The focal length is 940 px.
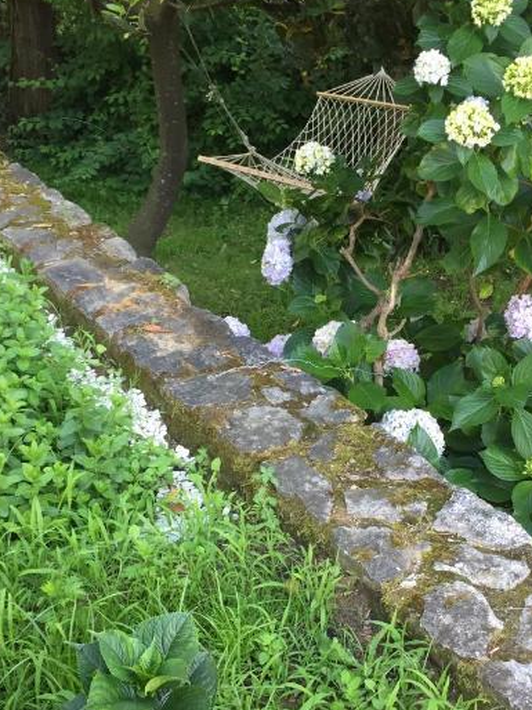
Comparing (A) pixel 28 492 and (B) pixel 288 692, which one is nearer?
(B) pixel 288 692

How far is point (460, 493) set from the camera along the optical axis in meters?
2.12

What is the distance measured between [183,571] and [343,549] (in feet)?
1.10

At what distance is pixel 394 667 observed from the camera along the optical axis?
65.8 inches

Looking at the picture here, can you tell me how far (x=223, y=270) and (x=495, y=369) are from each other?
3.34m

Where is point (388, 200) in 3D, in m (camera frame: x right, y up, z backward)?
(0.39, 0.49, -3.03)

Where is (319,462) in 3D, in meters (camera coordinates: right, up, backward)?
(0.13, -0.26, -2.23)

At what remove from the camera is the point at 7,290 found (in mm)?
2818

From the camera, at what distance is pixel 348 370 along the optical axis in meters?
2.75

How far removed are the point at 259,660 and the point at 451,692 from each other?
0.36 meters

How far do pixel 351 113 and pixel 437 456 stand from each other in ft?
7.84

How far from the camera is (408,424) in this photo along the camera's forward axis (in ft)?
8.11

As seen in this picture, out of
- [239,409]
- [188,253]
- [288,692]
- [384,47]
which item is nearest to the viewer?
[288,692]

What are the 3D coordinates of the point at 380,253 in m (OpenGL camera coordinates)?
(0.40, 0.35, -3.33)

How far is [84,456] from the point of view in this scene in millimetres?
2152

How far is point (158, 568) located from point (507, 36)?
5.46 ft

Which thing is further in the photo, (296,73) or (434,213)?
(296,73)

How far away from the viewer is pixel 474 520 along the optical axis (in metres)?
2.03

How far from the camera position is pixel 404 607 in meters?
1.77

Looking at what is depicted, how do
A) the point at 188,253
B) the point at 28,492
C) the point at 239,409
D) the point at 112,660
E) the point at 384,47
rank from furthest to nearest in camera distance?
1. the point at 188,253
2. the point at 384,47
3. the point at 239,409
4. the point at 28,492
5. the point at 112,660

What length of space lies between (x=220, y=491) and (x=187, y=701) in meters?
0.98

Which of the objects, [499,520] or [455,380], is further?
[455,380]

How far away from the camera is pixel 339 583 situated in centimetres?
185
